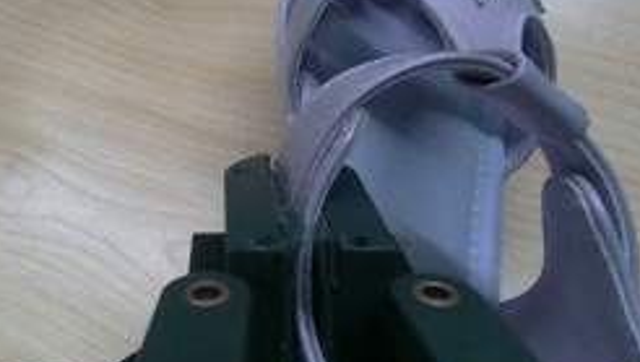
Between the spot at pixel x=443, y=128 and the spot at pixel x=248, y=100, which is further from where the shot was taken?
Answer:
the spot at pixel x=248, y=100
Who's farther from the camera here, the spot at pixel x=264, y=105 or the spot at pixel x=297, y=290?
Answer:
the spot at pixel x=264, y=105
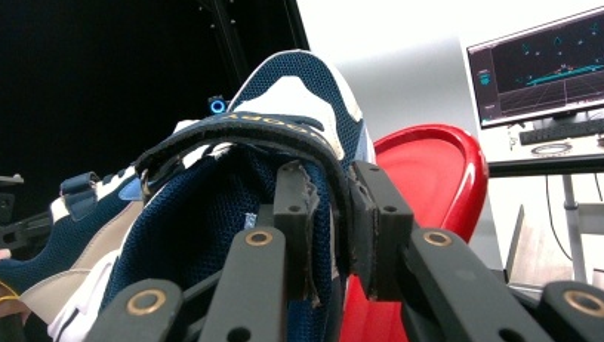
Between the spot at pixel x=139, y=142 and the spot at pixel x=381, y=70, which is further from where the shot was taken?
Answer:
the spot at pixel x=381, y=70
Who's farther from the camera here, the spot at pixel x=348, y=11 or the spot at pixel x=172, y=30?
Answer:
the spot at pixel x=348, y=11
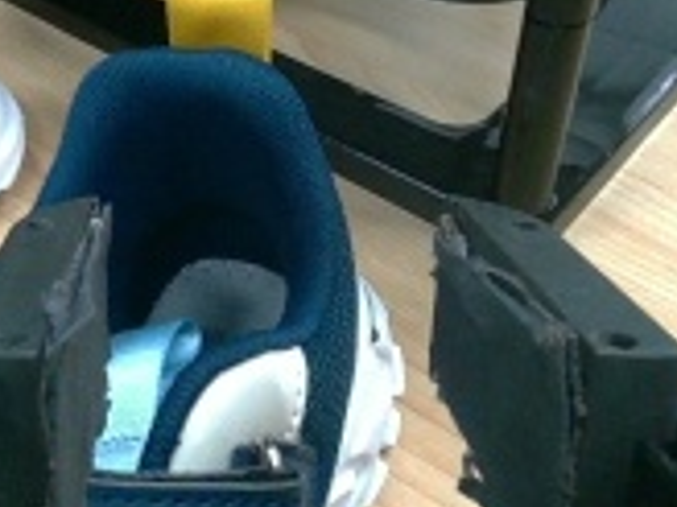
Between the spot at pixel x=633, y=397 and the spot at pixel x=621, y=253, which is further from where the shot was taken?
Answer:
the spot at pixel x=621, y=253
Who's farther from the camera here, the spot at pixel x=35, y=43 or the spot at pixel x=229, y=298?
Answer:
the spot at pixel x=35, y=43
